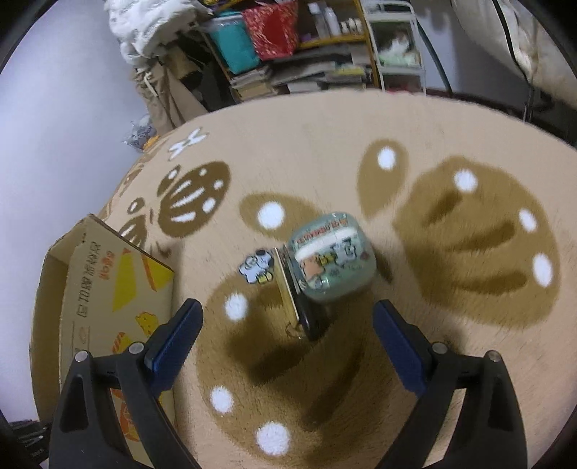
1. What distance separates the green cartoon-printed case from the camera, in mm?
135 millimetres
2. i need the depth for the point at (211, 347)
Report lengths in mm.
155 millimetres
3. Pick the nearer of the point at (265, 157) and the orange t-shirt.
not visible
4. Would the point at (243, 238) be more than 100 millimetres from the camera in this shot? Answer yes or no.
yes
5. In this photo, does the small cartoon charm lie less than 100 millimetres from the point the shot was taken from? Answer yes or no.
no
